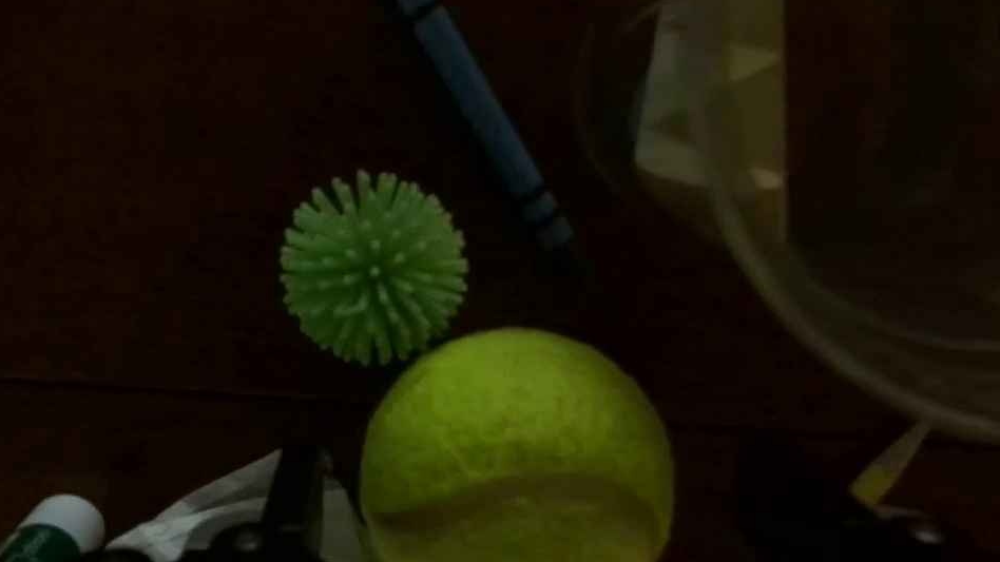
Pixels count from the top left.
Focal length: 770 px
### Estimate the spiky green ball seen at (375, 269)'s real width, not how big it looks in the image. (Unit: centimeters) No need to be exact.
Roughly 4 cm

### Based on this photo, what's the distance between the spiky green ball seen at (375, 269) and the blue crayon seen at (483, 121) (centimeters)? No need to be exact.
Roughly 4 cm

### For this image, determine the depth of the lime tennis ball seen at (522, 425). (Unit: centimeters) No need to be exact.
Roughly 14 cm

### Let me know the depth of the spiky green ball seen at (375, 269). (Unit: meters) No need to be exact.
Roughly 0.16 m

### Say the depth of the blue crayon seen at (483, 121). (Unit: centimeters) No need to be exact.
Roughly 17 cm

